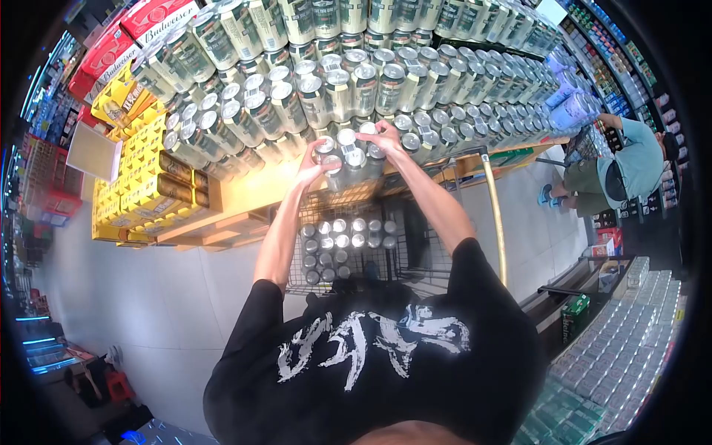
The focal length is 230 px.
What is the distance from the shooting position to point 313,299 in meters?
0.666

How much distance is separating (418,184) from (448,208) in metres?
0.087

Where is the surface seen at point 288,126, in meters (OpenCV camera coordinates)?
(-0.161, -0.255, 0.564)

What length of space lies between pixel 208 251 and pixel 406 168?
143.0 cm

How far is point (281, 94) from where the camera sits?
443 mm

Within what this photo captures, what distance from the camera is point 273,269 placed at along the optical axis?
42.3 cm

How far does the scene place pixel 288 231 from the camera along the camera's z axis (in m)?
0.472

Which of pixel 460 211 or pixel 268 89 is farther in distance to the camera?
pixel 268 89

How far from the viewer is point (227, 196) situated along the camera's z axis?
2.432 feet

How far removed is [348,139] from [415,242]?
0.476 meters

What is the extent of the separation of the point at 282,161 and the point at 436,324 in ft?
2.221

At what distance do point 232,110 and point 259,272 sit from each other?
1.229ft

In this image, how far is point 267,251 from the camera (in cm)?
43.3

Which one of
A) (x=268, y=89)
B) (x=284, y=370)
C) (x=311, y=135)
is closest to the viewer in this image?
(x=284, y=370)

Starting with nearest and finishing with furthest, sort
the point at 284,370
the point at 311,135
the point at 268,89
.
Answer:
the point at 284,370 < the point at 268,89 < the point at 311,135

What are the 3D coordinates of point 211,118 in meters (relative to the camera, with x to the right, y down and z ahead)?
(-0.331, -0.247, 0.435)

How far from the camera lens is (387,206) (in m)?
1.105

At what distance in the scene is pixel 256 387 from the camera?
0.186 metres

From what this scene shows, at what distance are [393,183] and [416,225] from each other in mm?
203

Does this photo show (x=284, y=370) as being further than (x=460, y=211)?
No

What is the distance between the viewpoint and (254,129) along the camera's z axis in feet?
1.716

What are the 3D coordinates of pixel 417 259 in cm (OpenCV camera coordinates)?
(27.0, 14.9, 85.4)
